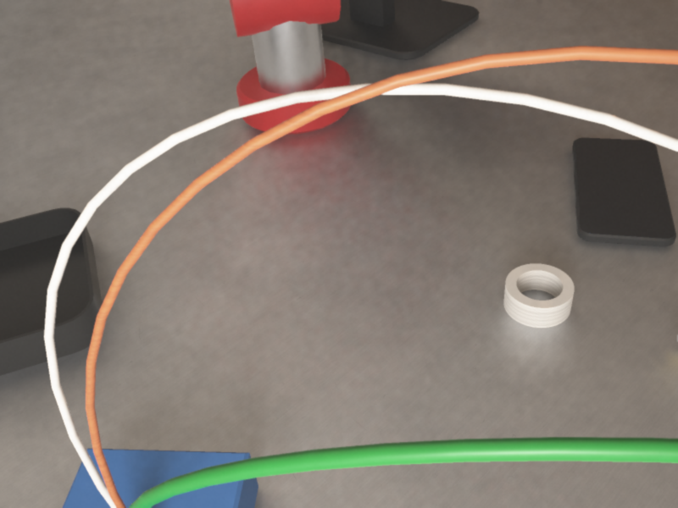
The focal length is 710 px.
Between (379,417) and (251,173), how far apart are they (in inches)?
12.42

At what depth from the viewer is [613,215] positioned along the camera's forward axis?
57.3cm

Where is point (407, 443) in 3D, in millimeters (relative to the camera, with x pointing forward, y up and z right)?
(225, -60, 22)

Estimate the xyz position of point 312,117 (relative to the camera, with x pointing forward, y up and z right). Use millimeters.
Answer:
(222, 43, -8)

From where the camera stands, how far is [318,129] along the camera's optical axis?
0.736 meters

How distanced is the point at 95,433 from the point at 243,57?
2.180ft

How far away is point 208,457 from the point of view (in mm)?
389

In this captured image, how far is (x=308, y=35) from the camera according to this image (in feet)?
2.293

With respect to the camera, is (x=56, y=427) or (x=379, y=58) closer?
(x=56, y=427)

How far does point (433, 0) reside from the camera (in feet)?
3.173

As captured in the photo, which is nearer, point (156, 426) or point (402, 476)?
point (402, 476)

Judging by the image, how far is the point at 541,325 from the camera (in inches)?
19.43

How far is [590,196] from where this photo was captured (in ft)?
1.954

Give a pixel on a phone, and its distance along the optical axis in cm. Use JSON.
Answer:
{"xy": [621, 193], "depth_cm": 59.5}

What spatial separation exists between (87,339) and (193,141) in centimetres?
28.9

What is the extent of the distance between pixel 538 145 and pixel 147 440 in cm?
44.9

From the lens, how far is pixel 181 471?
15.11 inches

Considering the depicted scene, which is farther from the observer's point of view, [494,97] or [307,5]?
[307,5]
